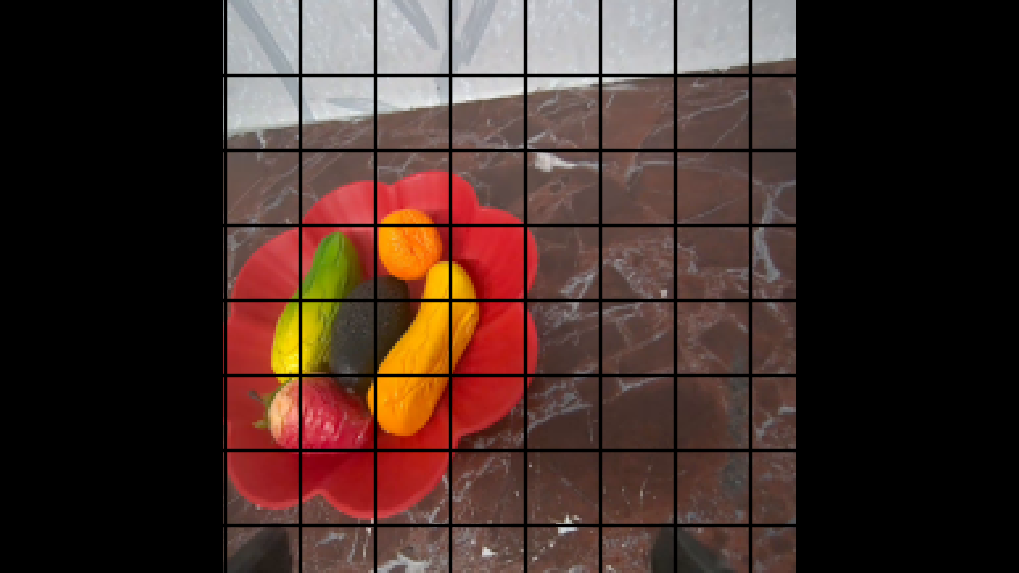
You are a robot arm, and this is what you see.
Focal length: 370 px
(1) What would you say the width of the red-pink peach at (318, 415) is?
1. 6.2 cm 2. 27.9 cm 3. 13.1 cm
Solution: 1
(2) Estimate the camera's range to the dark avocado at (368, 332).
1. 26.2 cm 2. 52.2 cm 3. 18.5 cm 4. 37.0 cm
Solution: 1
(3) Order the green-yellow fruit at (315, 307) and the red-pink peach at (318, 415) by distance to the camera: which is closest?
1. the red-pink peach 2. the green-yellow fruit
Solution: 1
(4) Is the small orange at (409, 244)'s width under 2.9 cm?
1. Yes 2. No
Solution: 2
